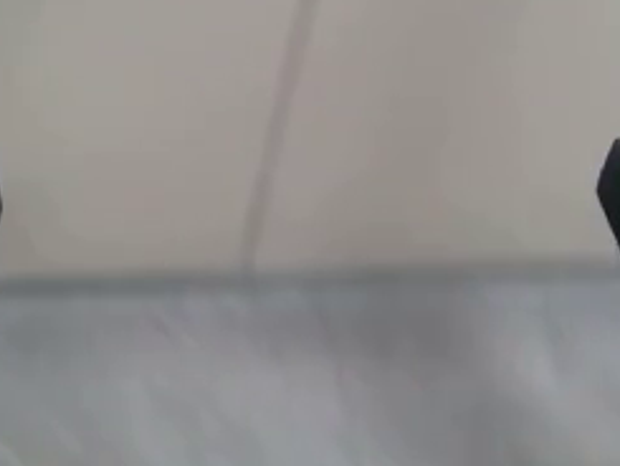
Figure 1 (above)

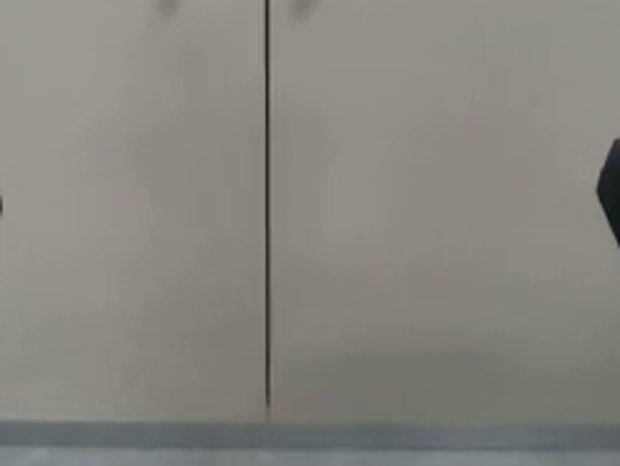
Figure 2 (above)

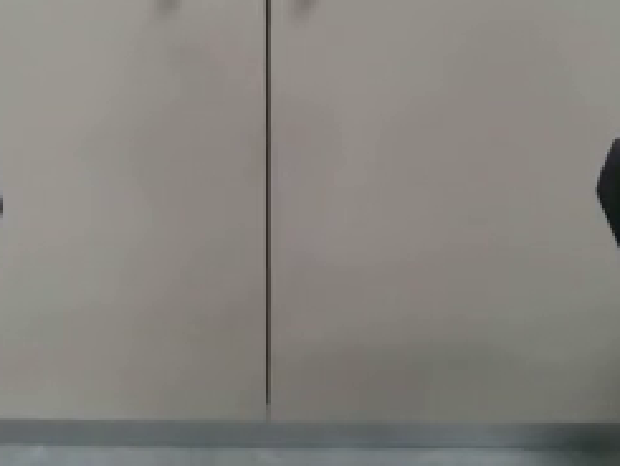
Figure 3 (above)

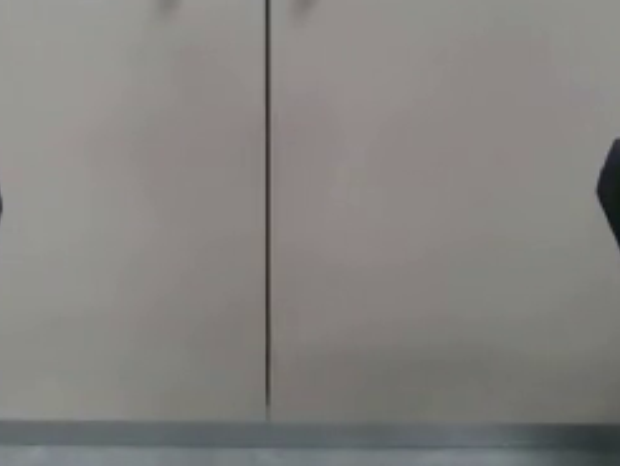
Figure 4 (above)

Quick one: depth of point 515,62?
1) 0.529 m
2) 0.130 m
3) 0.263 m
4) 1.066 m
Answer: 1
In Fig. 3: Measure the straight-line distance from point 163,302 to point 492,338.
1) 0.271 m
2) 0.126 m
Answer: 1
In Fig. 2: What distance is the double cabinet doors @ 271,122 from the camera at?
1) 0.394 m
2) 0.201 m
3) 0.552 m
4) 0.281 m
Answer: 3
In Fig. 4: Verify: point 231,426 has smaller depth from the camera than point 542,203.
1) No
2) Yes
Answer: 1
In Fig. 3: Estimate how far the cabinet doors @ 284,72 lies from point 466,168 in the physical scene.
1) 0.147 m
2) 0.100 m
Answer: 1
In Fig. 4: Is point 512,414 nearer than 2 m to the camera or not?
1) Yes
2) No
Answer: 1
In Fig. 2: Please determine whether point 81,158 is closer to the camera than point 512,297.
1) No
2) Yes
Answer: 2
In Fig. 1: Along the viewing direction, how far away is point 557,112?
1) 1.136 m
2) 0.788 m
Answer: 2
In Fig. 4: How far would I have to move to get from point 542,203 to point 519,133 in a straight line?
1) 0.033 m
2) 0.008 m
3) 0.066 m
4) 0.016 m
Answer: 3
